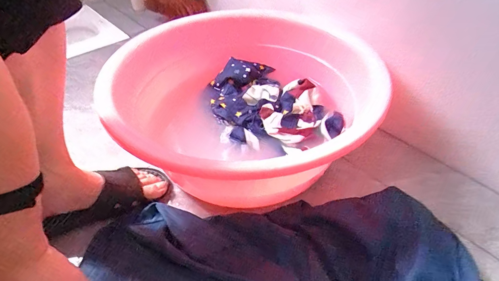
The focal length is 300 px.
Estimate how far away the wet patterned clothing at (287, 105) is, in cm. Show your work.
Opposite edges: (210, 99), (344, 127)
True size: about 28.8 cm
Apparent size = sqrt((344 - 210)^2 + (127 - 99)^2) = 137 px
Depth = focal length * true size / apparent size = 300 * 28.8 / 137 = 63.1 cm
